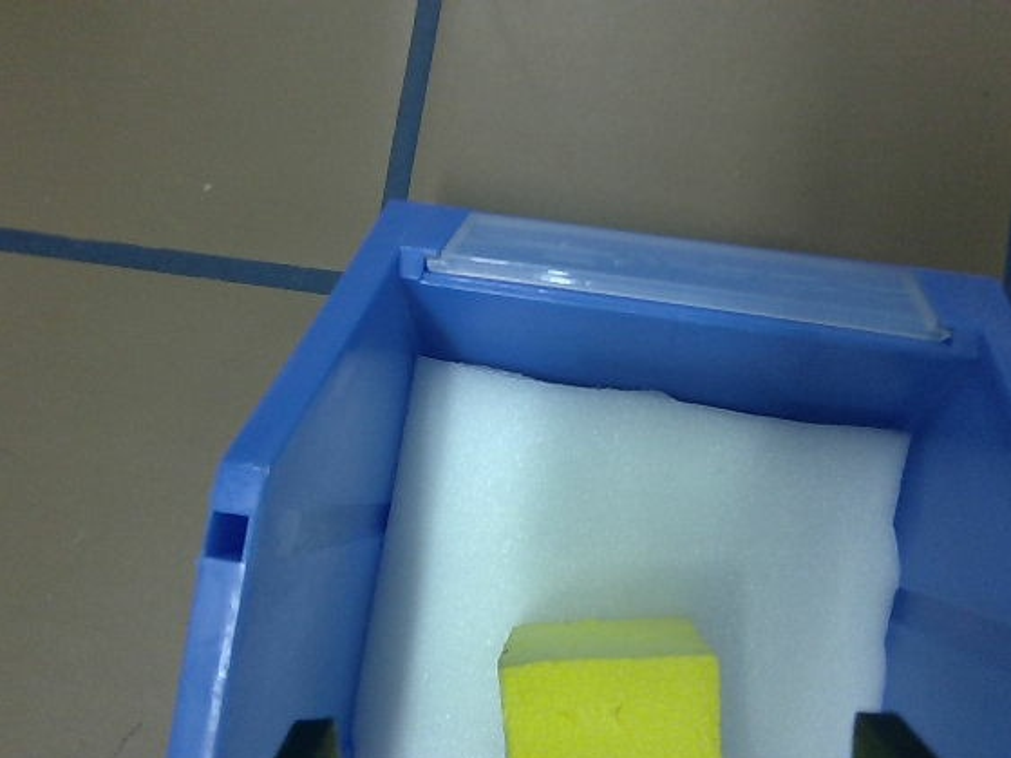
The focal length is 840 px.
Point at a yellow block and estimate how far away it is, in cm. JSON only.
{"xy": [610, 701], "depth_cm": 21.7}
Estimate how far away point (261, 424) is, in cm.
19.7
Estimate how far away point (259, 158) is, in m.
0.330
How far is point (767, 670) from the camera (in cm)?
27.4
